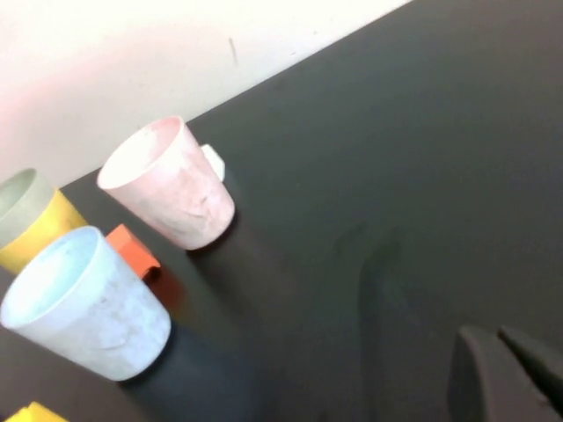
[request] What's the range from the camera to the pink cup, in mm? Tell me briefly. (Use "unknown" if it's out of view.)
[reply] Roughly 335 millimeters.
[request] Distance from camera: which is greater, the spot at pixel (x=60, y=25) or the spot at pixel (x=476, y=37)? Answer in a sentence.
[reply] It's the spot at pixel (x=60, y=25).
